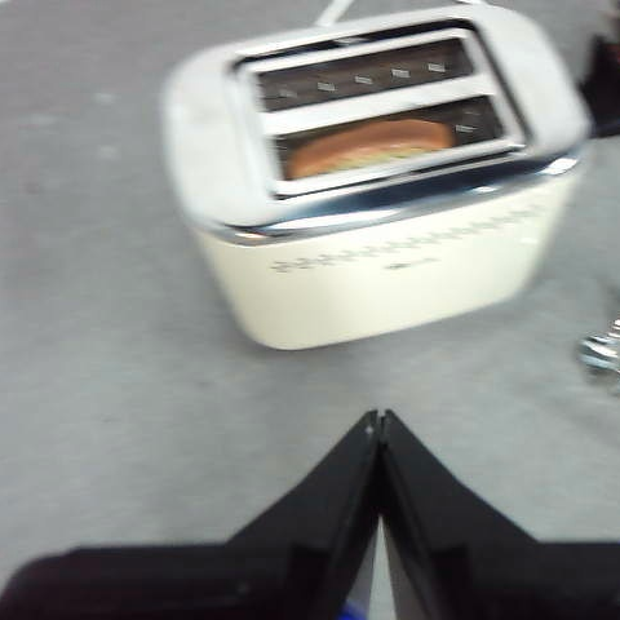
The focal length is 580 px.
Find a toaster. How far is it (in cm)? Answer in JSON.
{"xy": [376, 171], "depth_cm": 32.2}
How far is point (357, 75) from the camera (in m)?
0.38
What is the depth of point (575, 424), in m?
0.45
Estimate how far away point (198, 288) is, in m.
0.50
